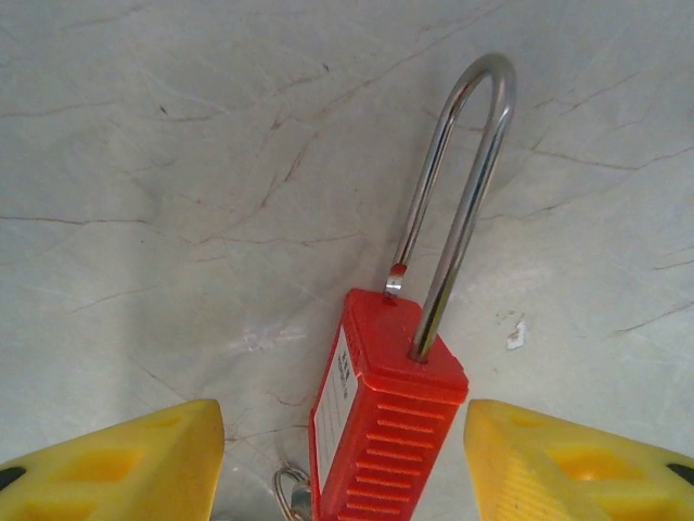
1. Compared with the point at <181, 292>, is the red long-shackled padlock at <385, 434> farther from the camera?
no
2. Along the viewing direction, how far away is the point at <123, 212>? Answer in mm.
100 mm.
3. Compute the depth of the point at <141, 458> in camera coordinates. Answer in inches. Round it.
The depth is 3 in.
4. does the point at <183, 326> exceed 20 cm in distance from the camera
no
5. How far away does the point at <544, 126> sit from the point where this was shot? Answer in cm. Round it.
Roughly 10 cm.
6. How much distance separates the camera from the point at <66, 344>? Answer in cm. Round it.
Its depth is about 11 cm.
